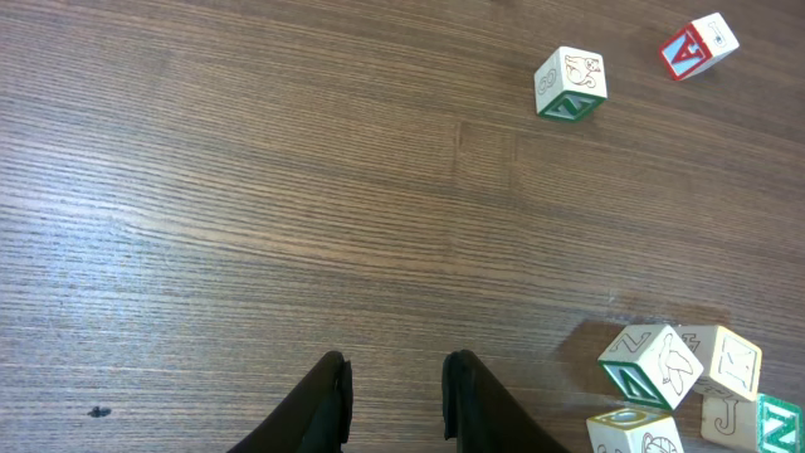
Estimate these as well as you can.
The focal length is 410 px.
<question>what depth is the dove cube at pixel (652,366) at
Measure in inches.</question>
<answer>7.8 inches.</answer>
<question>What would you say the width of the dove cube at pixel (652,366) is in inches?</question>
<answer>1.6 inches.</answer>
